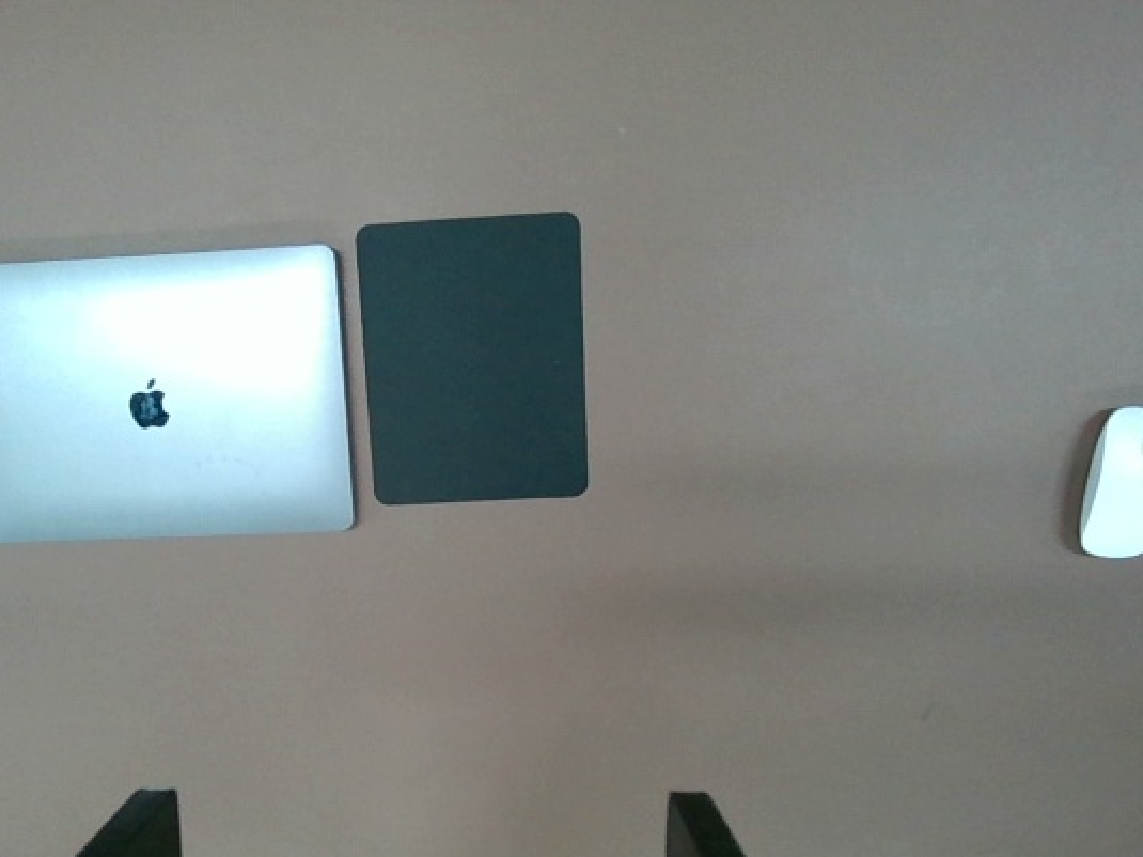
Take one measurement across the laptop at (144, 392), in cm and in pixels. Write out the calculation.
Real size ≈ 21.1 cm
Opposite edges: (137, 257), (153, 537)
Size in the image = √((153 - 137)² + (537 - 257)²) = 280 px
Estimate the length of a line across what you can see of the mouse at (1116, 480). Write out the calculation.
Real size ≈ 11.0 cm
Opposite edges: (1116, 411), (1116, 556)
Size in the image = 556 - 411 = 145 px
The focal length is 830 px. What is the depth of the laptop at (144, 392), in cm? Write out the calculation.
Depth = focal length · real size / size in the image = 830 · 21.1 / 280 = 62.5 cm
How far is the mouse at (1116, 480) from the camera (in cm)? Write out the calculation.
Depth = focal length · real size / size in the image = 830 · 11.0 / 145 = 63.0 cm
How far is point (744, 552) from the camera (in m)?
0.641
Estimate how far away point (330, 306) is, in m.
0.606
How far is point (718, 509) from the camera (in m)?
0.635
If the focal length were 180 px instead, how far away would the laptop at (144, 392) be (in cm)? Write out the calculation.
Depth = focal length · real size / size in the image = 180 · 21.1 / 280 = 13.6 cm
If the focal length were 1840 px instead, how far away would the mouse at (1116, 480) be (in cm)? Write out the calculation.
Depth = focal length · real size / size in the image = 1840 · 11.0 / 145 = 139.6 cm
